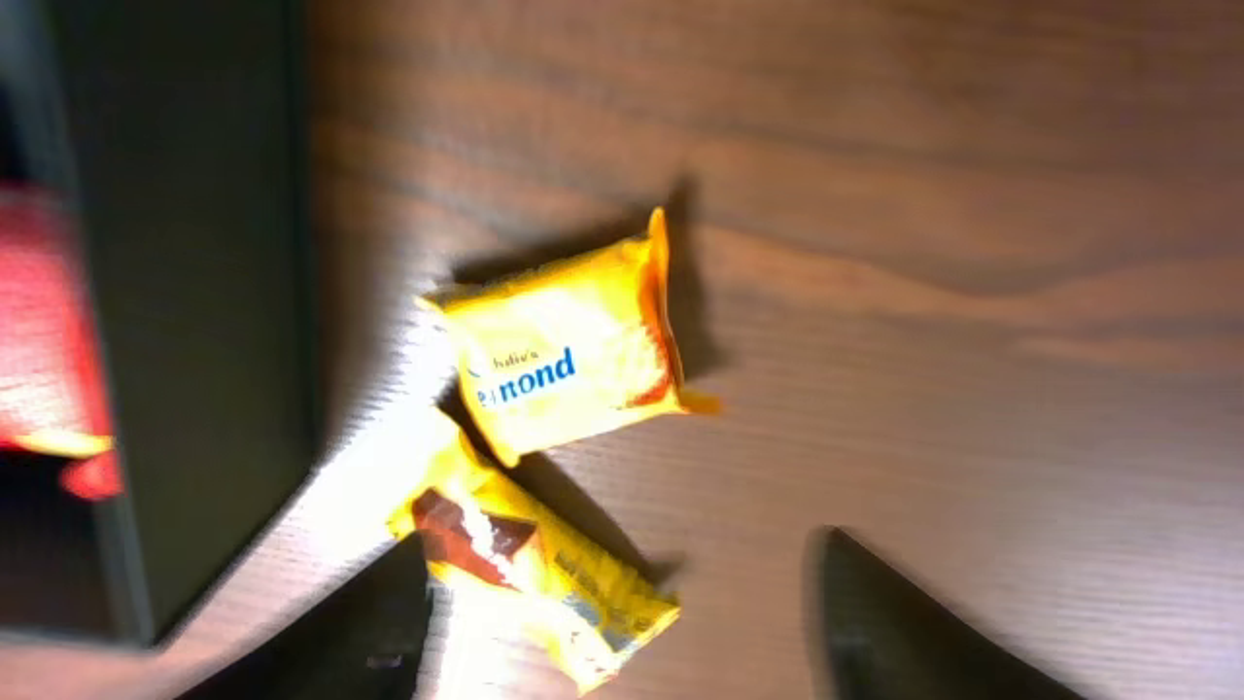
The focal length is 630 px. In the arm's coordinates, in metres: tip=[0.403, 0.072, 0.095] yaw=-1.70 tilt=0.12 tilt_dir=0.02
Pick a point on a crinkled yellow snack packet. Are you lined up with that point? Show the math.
Crinkled yellow snack packet: pixel (558, 331)
Going straight down, the gripper lands at: (623, 375)
Gap right in the picture ≈ -0.018 m
Gap up in the picture ≈ 0.012 m
Picture right, in the arm's axes = (cos(yaw), sin(yaw)) = (cos(-1.70), sin(-1.70)) = (-0.129, -0.992)
Picture up, in the arm's axes = (-sin(yaw), cos(yaw)) = (0.992, -0.129)
Move = gap right * picture right + gap up * picture up = -0.018 * (-0.129, -0.992) + 0.012 * (0.992, -0.129) = (0.014, 0.016) m
Goal = tip + move = (0.403, 0.072) + (0.014, 0.016) = (0.417, 0.088) m
Distance to move = sqrt(0.014^2 + 0.016^2) = 0.021 m
Lined up (within 0.02 m)? 0.021 >= 0.02, so no
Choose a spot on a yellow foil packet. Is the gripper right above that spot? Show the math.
Yellow foil packet: pixel (502, 545)
Going straight down, the gripper lands at: (623, 375)
Gap right in the picture ≈ -0.038 m
Gap up in the picture ≈ -0.062 m
Picture right, in the arm's axes = (cos(yaw), sin(yaw)) = (cos(-1.70), sin(-1.70)) = (-0.129, -0.992)
Picture up, in the arm's axes = (-sin(yaw), cos(yaw)) = (0.992, -0.129)
Move = gap right * picture right + gap up * picture up = -0.038 * (-0.129, -0.992) + (-0.062) * (0.992, -0.129) = (-0.057, 0.046) m
Goal = tip + move = (0.403, 0.072) + (-0.057, 0.046) = (0.346, 0.118) m
Distance to move = sqrt((-0.057)^2 + 0.046^2) = 0.073 m
Lined up (within 0.02 m)? 0.073 >= 0.02, so no
